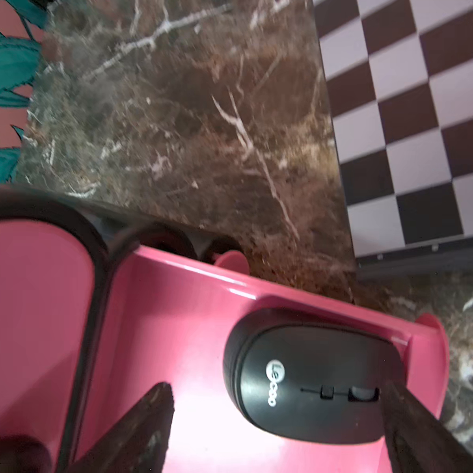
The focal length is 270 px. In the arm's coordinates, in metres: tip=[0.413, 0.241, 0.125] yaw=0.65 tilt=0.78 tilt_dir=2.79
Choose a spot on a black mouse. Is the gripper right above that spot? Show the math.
Black mouse: at (308, 370)
Spot straight below the gripper: (313, 368)
Offset right in the image ≈ -0.002 m
Offset up in the image ≈ -0.001 m
Image right, in the arm's axes = (cos(yaw), sin(yaw)) = (cos(0.65), sin(0.65)) = (0.796, 0.605)
Image up, in the arm's axes = (-sin(yaw), cos(yaw)) = (-0.605, 0.796)
Move = offset right · image right + offset up · image up = -0.002 · (0.796, 0.605) + (-0.001) · (-0.605, 0.796) = (-0.001, -0.002) m
Target = tip + move = (0.413, 0.241) + (-0.001, -0.002) = (0.412, 0.239) m
Length of the move = √((-0.001)² + (-0.002)²) = 0.002 m
Lined up (within 0.02 m)? 0.002 < 0.02, so yes
